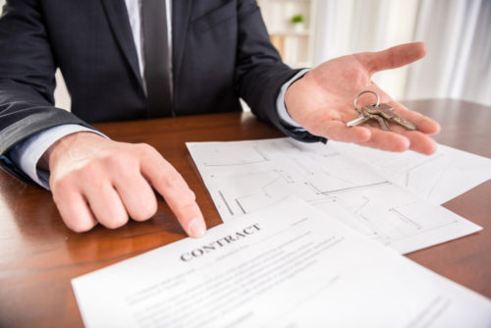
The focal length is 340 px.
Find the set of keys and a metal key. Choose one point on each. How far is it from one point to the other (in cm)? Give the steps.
Set of keys: pixel (378, 115), depth ~ 33.3 cm
Metal key: pixel (387, 116), depth ~ 32.2 cm
Difference in the image plane ~ 0.5 cm
Depth difference = 33.3 - 32.2 = 1.1 cm
Distance = sqrt(difference in the image plane**2 + depth difference**2) = sqrt(0.5**2 + 1.1**2) = 1.2 cm
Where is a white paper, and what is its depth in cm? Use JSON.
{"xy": [322, 189], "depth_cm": 31.7}
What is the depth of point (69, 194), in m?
0.25
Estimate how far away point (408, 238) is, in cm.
25.2
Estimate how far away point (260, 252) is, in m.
0.23
